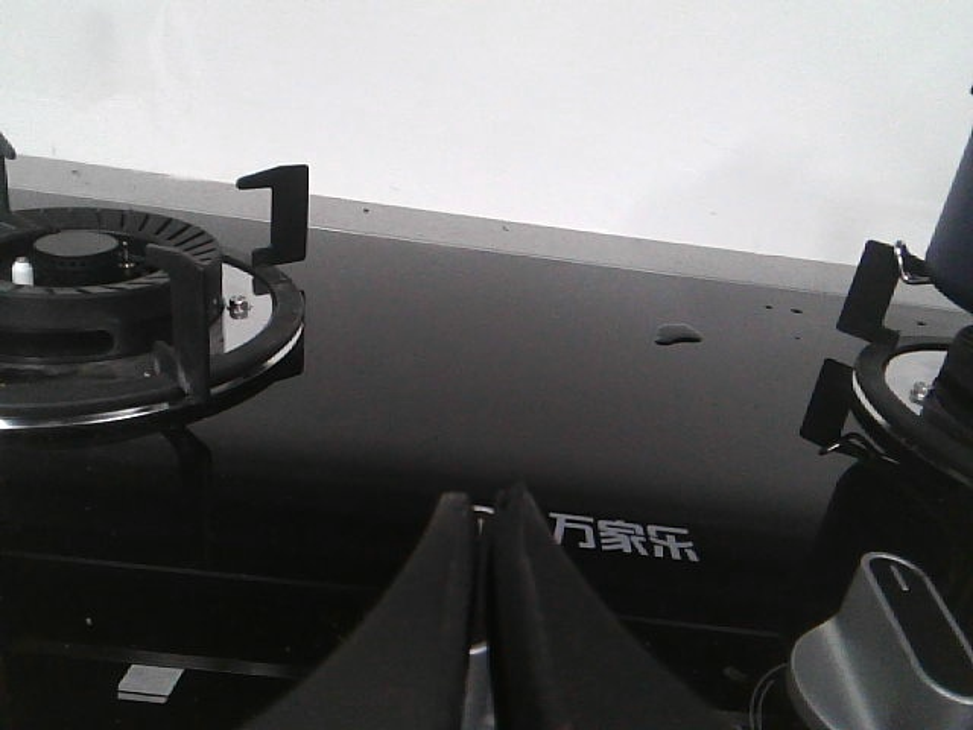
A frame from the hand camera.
The left/right gap between the gripper fingers and the silver control knob at pixel x=882, y=656 measures 86 millimetres right.
Moving straight along its axis, the tool tip reaches the level of the silver control knob at pixel x=882, y=656 after 30 millimetres.
To bring the jaws onto the silver control knob at pixel x=882, y=656 vertically in the wrist view, the gripper should travel 51 millimetres down.
